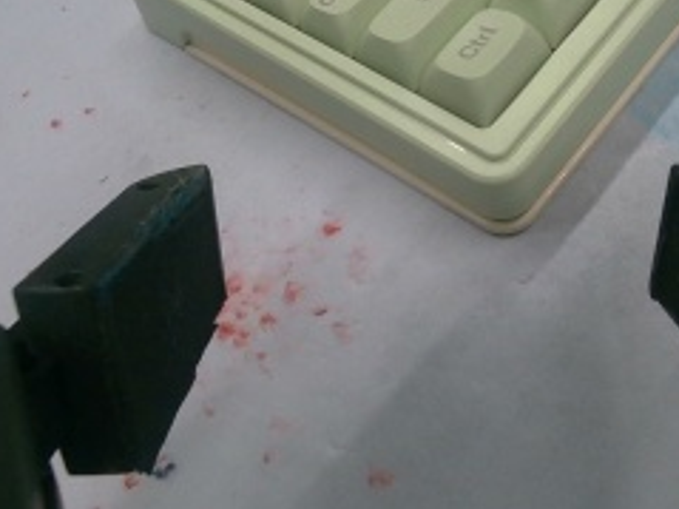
Looking at the gripper camera image, is the Ctrl key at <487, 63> narrower than 0.012 meters? Yes or no?
no

Express, in the camera's frame, the shift needed to bring the Ctrl key at <487, 63> to the location of the keyboard at <458, 29>: left/right, up/down, forward/back. I need it in m. Positive means right and down and forward.
-0.005, -0.011, +0.011

